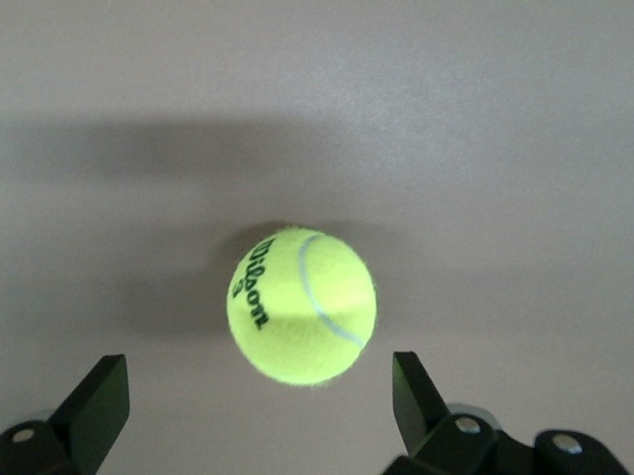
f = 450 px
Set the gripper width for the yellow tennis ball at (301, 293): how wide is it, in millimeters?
66 mm.
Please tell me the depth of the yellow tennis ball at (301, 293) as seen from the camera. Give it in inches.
7.2 in.
